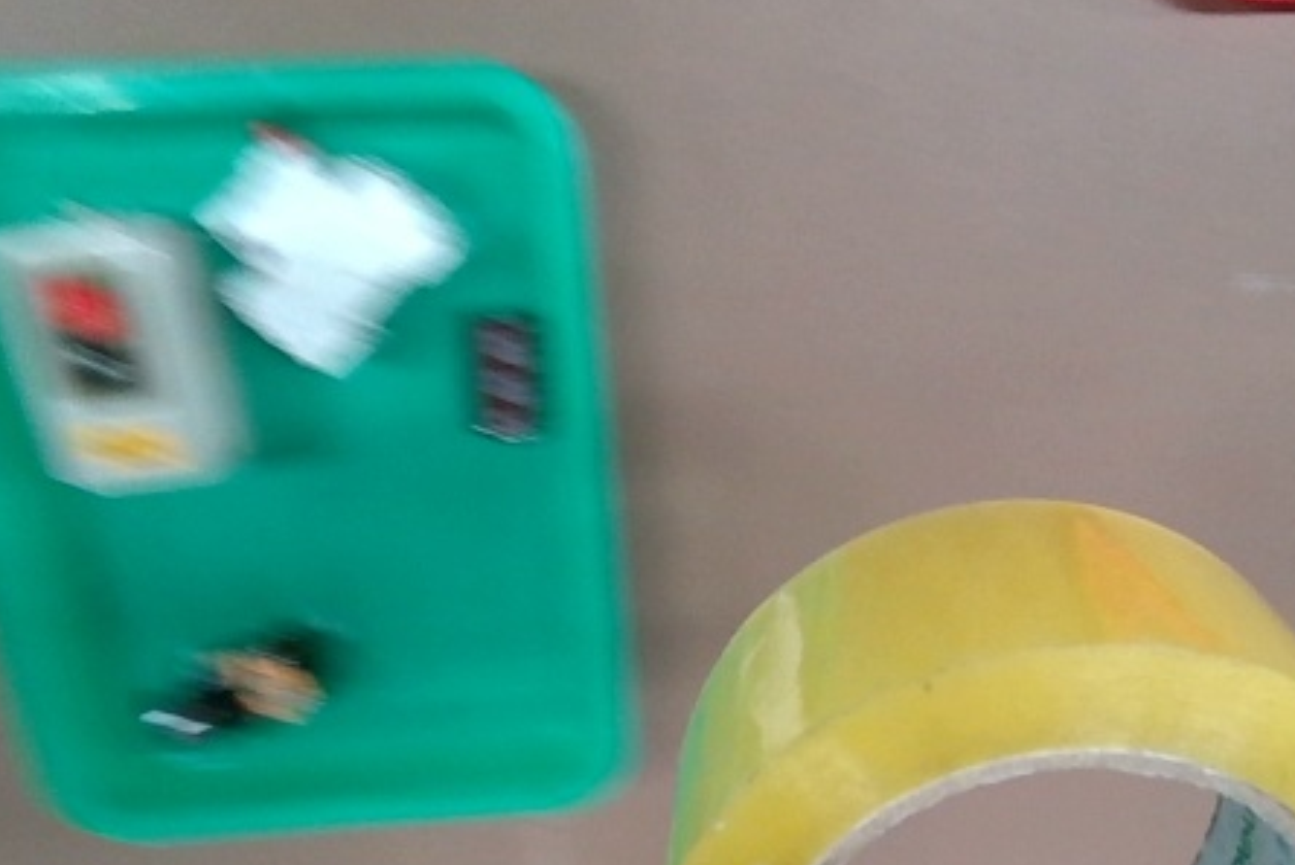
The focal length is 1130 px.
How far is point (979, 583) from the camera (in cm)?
15.0
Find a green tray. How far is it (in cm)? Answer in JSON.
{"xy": [446, 554], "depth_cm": 51.8}
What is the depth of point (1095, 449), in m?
0.534
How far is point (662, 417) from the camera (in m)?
0.505
